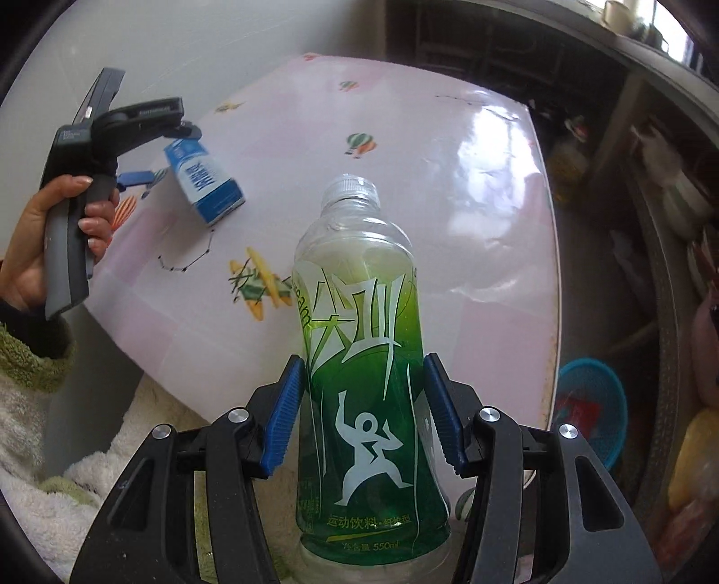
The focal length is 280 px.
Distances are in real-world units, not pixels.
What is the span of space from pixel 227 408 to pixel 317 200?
0.610ft

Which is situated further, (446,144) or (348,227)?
(446,144)

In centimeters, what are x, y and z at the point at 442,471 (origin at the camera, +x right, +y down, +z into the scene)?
(4.5, 10.5, 13.6)

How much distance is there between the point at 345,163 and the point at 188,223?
6.86 inches

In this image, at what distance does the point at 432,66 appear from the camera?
115.9 centimetres

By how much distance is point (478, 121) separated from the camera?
312 millimetres

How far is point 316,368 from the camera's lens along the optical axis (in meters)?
0.109

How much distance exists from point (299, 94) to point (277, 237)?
329 mm

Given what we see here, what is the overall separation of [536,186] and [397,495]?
0.305 m

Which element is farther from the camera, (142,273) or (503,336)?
(142,273)

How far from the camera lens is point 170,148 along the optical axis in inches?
10.00

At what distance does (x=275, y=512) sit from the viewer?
138mm

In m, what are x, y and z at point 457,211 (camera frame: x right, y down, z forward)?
(0.080, -0.071, 0.227)

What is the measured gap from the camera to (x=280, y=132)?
1.008 feet

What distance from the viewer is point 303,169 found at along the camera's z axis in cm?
26.3

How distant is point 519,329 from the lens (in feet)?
0.574

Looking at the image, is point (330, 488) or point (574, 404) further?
point (574, 404)

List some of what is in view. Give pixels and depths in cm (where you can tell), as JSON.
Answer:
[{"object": "blue plastic basket", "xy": [593, 404], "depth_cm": 41.2}, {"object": "box", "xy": [207, 184], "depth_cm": 21.3}, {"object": "fluffy sleeve", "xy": [32, 360]}, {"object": "green label", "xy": [360, 315], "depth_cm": 11.4}]
